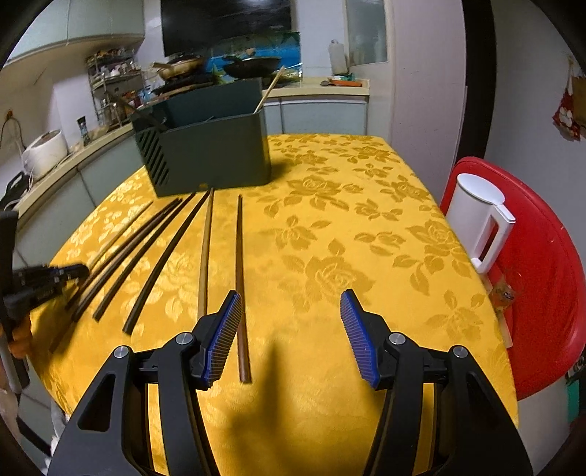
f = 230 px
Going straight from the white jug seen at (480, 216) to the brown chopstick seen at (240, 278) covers 48 centimetres.
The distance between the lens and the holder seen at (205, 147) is 29 centimetres.
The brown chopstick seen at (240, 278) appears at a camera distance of 20 centimetres.
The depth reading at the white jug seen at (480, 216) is 35 centimetres.
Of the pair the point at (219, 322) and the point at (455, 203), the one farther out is the point at (455, 203).
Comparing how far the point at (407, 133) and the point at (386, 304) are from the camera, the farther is the point at (407, 133).
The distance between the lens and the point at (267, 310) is 18 centimetres.
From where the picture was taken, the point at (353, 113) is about 86 centimetres away.
